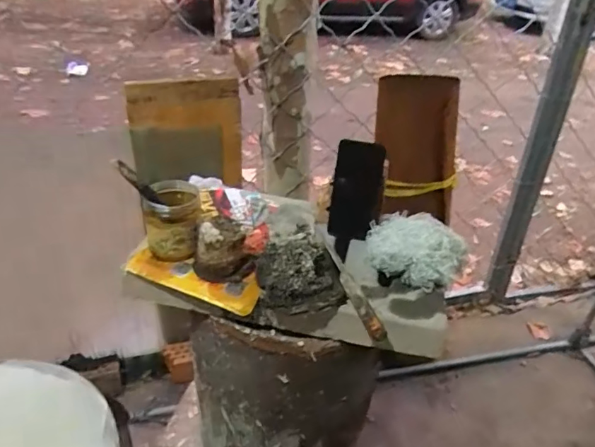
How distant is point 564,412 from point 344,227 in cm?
126.0

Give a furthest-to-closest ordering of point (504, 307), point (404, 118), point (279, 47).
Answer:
point (504, 307) → point (404, 118) → point (279, 47)

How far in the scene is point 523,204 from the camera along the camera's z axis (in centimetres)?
185.2

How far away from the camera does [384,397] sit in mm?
1581

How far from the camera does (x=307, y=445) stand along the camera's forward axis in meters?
0.822

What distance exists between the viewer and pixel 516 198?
185.0 cm

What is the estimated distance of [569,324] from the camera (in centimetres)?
190.8

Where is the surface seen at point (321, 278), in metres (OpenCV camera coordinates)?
(0.034, 0.077, 0.668)

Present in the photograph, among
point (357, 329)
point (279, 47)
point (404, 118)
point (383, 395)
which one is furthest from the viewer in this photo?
point (383, 395)

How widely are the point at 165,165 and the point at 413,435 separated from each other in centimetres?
114.9

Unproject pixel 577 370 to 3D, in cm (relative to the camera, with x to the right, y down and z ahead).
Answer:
(101.0, 53.1, 170.4)

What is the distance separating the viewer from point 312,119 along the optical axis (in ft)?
4.790

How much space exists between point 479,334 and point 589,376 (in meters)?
0.387

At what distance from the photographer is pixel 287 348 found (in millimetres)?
699

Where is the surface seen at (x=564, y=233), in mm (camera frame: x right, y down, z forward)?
(1417, 54, 2512)

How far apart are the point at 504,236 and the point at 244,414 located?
4.797ft

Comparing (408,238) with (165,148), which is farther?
(165,148)

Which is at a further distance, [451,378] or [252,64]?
[451,378]

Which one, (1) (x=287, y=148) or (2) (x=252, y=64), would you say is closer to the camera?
(2) (x=252, y=64)

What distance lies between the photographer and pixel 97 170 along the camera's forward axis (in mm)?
1376

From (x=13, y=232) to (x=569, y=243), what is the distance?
100.17 inches

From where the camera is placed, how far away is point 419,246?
2.319 feet

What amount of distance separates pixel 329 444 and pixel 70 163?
41.37 inches
